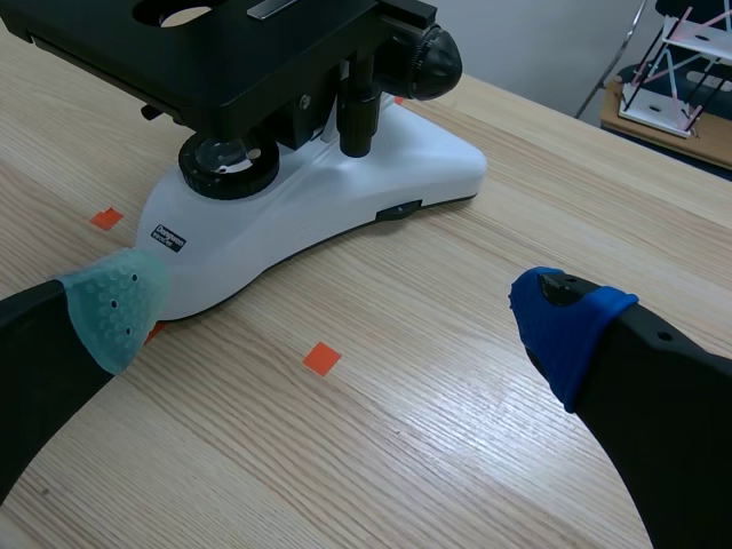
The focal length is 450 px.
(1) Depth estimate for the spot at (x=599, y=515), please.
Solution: approx. 26.8 centimetres
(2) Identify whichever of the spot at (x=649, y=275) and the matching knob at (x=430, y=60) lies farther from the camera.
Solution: the spot at (x=649, y=275)
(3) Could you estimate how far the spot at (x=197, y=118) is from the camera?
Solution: approx. 17.0 centimetres
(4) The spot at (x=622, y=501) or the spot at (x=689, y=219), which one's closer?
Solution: the spot at (x=622, y=501)
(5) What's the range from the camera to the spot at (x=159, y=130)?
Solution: approx. 42.7 centimetres
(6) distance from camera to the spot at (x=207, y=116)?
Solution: approx. 16.7 centimetres
